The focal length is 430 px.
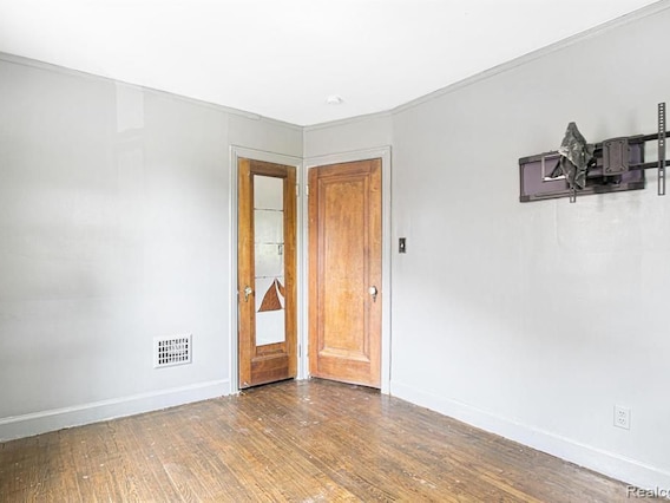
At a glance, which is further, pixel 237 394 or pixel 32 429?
pixel 237 394

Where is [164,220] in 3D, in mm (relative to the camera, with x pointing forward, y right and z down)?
(3528, -1411, -259)

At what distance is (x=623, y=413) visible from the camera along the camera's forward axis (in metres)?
2.45

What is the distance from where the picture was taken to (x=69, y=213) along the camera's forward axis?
3078 mm

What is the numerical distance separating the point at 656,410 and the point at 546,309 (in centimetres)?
75

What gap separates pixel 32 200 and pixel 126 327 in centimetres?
113

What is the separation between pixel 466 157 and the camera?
10.9ft

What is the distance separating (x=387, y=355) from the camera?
392 centimetres

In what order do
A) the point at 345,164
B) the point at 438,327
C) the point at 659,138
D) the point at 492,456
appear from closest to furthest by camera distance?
the point at 659,138
the point at 492,456
the point at 438,327
the point at 345,164

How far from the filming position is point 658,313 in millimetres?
2328

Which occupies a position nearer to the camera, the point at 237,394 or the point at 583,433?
the point at 583,433

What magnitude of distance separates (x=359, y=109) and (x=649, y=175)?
2.33 meters

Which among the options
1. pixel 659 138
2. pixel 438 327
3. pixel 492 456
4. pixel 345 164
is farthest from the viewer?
pixel 345 164

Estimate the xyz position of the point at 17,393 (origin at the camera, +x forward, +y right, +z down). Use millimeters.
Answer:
(2867, -2158, 964)

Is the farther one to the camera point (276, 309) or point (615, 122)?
point (276, 309)

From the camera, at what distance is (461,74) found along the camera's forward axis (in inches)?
127

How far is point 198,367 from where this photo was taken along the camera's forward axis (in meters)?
3.71

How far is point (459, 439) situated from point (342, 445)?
0.81 meters

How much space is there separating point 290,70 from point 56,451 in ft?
9.84

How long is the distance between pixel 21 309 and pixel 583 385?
365 centimetres

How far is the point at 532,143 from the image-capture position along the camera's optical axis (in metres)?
2.90

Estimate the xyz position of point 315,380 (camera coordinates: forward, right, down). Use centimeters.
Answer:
(431, -20, 129)

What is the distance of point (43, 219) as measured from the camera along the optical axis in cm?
297
